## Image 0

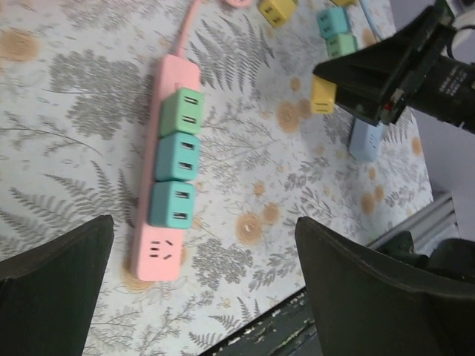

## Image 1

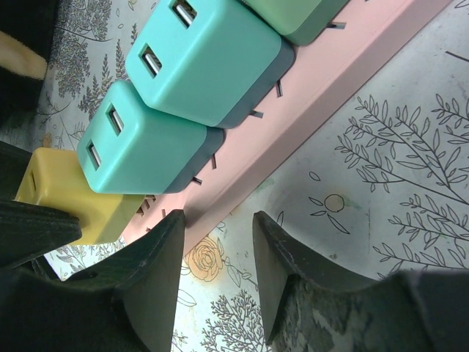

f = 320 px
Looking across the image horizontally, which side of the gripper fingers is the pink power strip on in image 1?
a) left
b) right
b) right

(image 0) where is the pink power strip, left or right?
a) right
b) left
b) left

